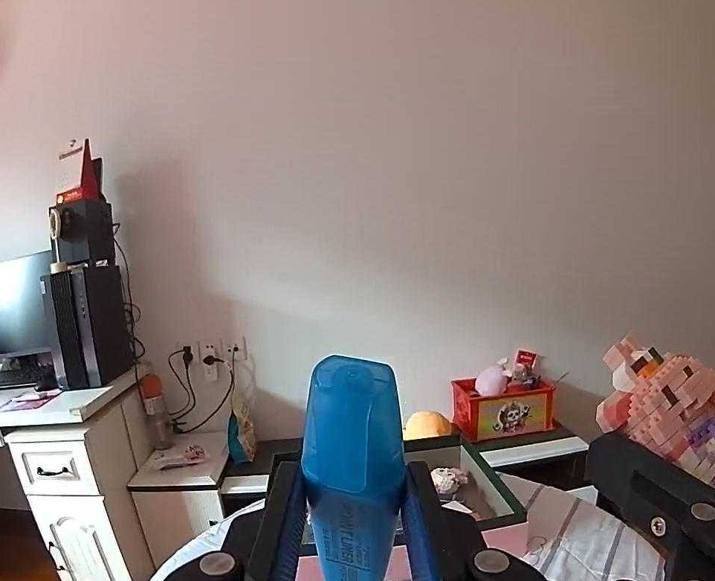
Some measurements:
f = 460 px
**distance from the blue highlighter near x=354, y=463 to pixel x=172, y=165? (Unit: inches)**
63.3 in

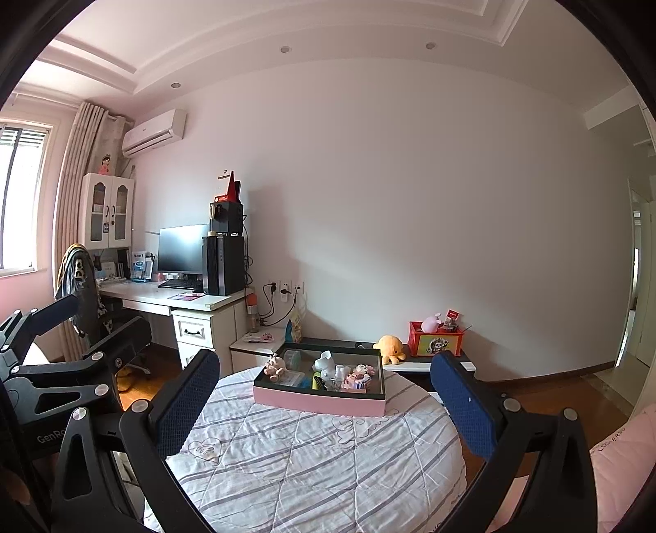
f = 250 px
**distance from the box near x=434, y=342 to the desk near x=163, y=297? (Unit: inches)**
65.5 in

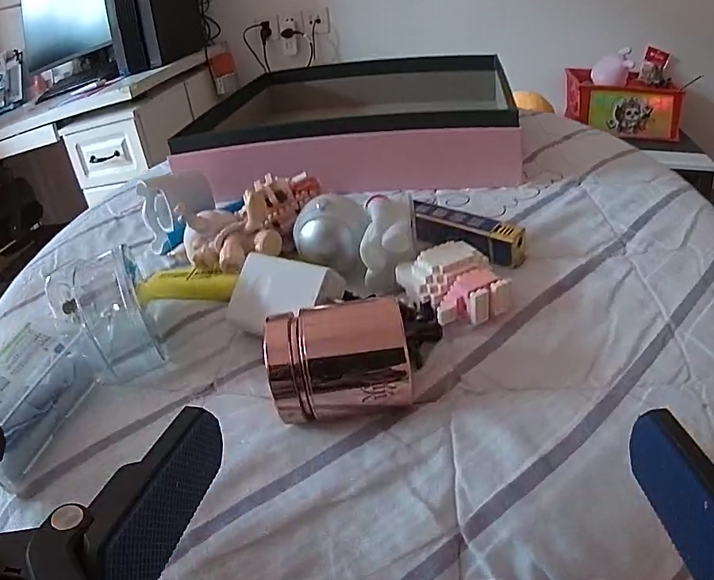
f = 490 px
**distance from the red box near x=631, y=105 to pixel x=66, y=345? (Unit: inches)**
52.9 in

